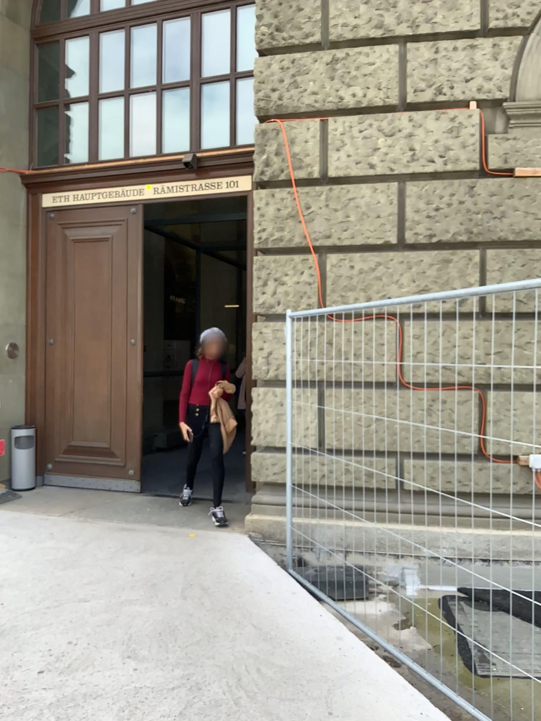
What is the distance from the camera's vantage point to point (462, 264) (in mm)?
4352

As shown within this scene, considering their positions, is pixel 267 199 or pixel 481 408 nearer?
pixel 481 408

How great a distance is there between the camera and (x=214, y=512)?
495 centimetres

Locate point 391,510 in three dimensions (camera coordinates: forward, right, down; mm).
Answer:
(4426, 878, 1108)

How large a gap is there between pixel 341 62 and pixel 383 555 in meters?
3.65

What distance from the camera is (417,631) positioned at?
365 cm

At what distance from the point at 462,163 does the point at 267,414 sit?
2.33 metres

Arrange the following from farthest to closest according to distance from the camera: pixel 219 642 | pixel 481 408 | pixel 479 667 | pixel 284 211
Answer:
1. pixel 284 211
2. pixel 481 408
3. pixel 479 667
4. pixel 219 642

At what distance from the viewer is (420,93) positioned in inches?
175

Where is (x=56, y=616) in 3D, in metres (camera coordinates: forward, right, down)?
(3.27, -1.16, 1.40)

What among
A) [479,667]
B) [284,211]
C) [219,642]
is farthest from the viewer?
[284,211]

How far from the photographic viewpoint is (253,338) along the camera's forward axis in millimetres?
4656

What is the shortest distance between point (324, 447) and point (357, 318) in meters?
1.00

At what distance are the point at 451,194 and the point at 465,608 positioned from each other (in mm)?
2838

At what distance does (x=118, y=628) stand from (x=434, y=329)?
278 cm

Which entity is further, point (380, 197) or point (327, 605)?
point (380, 197)

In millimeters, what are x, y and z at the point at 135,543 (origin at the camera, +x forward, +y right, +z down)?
(4363, -984, 1337)

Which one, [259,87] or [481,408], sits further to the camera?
[259,87]

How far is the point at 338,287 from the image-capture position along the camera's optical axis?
451cm

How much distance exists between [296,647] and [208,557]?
4.08ft

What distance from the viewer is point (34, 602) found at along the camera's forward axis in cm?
342

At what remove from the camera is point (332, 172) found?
14.8 feet

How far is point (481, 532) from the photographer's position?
14.1 ft
